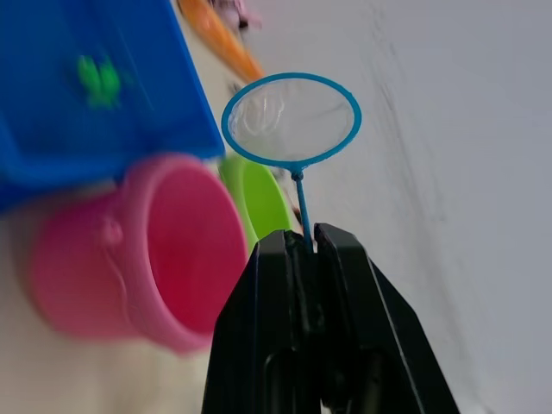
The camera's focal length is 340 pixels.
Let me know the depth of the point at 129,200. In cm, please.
About 16.2 cm.
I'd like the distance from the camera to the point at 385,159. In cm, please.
About 72.5 cm.
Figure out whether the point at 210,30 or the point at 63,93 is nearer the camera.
The point at 63,93.
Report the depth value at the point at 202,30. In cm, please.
About 53.5 cm.
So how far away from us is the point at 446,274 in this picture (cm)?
About 72.2 cm.
